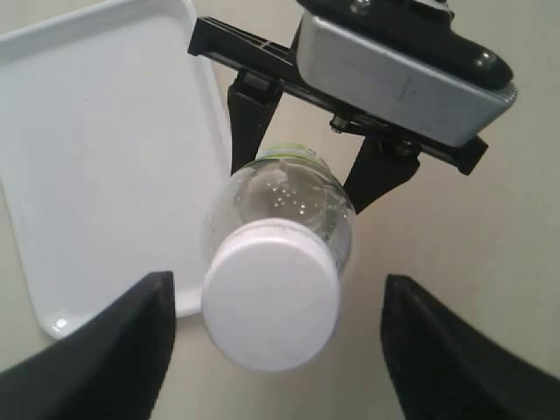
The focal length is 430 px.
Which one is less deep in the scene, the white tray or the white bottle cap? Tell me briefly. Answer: The white bottle cap is closer to the camera.
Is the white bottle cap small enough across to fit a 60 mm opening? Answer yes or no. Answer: yes
